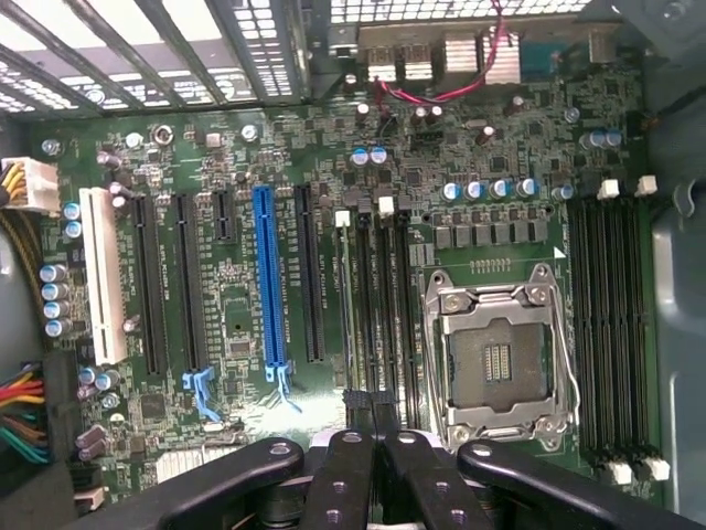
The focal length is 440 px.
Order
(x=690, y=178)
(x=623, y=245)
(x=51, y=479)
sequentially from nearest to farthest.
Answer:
1. (x=51, y=479)
2. (x=690, y=178)
3. (x=623, y=245)

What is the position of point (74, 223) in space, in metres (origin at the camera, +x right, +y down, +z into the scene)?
(-0.138, -0.023, 0.213)

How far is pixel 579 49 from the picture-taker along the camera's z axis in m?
0.21

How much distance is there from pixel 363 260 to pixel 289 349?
2.40 inches

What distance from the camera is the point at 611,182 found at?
215mm

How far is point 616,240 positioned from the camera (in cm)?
23.1

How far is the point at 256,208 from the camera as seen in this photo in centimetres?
21.7

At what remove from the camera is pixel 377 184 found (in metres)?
0.23

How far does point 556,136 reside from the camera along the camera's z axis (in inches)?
9.14

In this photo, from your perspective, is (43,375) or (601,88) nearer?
(43,375)

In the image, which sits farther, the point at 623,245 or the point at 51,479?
the point at 623,245

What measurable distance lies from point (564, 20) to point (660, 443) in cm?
22.7

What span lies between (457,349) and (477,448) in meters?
0.13

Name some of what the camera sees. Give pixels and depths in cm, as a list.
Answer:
- empty processor socket (503, 359): 23.2 cm

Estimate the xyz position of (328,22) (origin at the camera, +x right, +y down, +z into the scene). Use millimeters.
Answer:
(-10, -106, 185)

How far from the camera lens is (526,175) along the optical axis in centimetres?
23.2

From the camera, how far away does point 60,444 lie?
20.5cm

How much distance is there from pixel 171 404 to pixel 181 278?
6.7 centimetres
